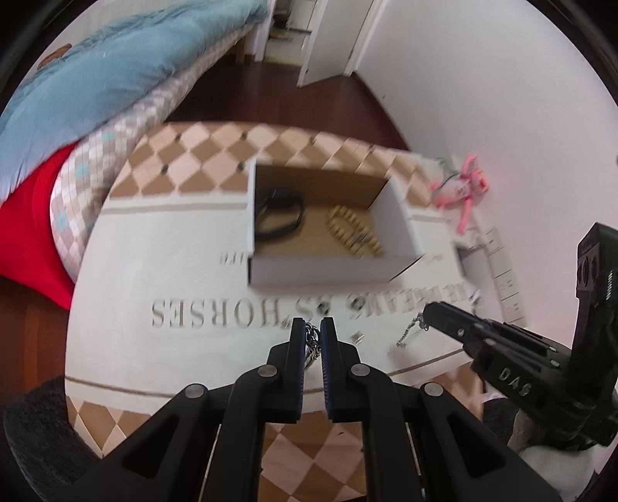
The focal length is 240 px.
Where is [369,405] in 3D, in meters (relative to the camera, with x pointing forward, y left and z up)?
(0.064, -0.019, -0.046)

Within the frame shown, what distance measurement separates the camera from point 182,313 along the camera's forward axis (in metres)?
0.223

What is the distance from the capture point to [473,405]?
0.250 m

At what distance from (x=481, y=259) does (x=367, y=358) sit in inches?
32.06

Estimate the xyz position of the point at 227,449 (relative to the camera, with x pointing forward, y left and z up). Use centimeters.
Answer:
(4.5, 2.2, -4.9)

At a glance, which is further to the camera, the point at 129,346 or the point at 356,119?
the point at 356,119

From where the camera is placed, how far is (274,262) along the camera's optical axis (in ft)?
0.677

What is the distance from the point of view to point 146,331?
0.661 ft

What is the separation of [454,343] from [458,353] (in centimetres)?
1.6

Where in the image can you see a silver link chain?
[310,345]

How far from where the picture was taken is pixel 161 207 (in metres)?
0.267

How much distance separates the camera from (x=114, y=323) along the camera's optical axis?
19.2 centimetres

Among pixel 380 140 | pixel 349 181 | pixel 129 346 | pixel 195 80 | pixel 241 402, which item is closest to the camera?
pixel 241 402

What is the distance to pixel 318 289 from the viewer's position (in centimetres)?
27.4

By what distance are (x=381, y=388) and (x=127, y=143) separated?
52.9 cm

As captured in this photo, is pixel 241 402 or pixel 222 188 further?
pixel 222 188

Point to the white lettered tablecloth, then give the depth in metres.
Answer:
(162, 270), 0.235 metres

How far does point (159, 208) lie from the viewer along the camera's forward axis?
0.872ft

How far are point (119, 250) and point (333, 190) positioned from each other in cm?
29.3
